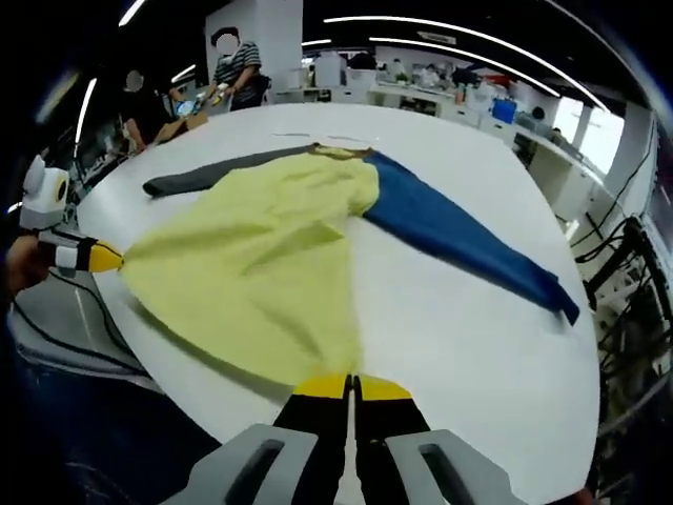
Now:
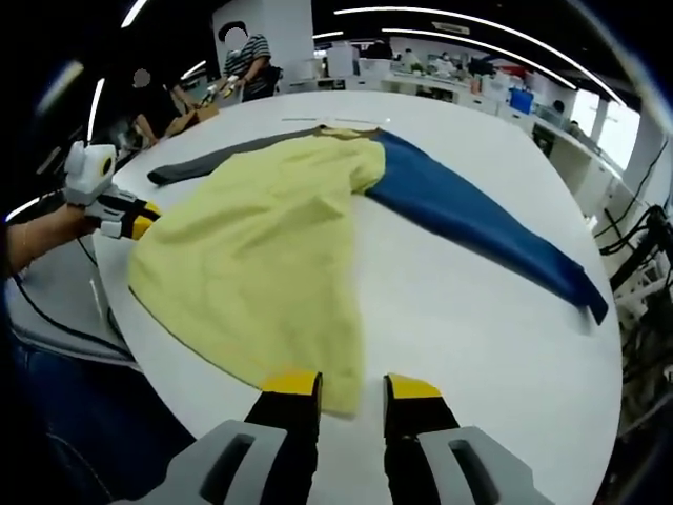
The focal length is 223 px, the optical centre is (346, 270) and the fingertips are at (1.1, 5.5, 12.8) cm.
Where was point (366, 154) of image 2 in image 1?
[361, 177]
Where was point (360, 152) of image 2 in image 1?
[355, 174]
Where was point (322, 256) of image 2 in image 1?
[326, 275]
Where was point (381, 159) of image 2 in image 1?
[375, 182]
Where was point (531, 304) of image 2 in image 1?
[510, 312]
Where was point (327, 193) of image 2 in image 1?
[327, 215]
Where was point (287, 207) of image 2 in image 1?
[289, 227]
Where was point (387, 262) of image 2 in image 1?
[384, 279]
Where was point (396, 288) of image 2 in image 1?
[393, 302]
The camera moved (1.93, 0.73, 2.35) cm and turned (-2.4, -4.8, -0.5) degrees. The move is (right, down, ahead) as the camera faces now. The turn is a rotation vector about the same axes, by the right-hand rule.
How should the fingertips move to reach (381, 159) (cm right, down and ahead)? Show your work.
In image 1: (375, 182)
Lens distortion: too large to triangulate
Estimated depth ≈ 27.4 cm
Right of the camera ≈ 4.7 cm
Down from the camera ≈ -15.0 cm
Offset = (right, down, depth) - fingertips = (4.7, -15.0, 27.4) - (1.1, 5.5, 12.8) = (3.6, -20.5, 14.6) cm
Would closing now pinch that exact spot? no
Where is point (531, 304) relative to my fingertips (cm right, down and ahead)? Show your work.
In image 1: (510, 312)
Lens distortion: too large to triangulate
Estimated depth ≈ 14.2 cm
Right of the camera ≈ 15.9 cm
Down from the camera ≈ 3.0 cm
Offset = (right, down, depth) - fingertips = (15.9, 3.0, 14.2) - (1.1, 5.5, 12.8) = (14.8, -2.5, 1.4) cm
Would closing now pinch that exact spot? no
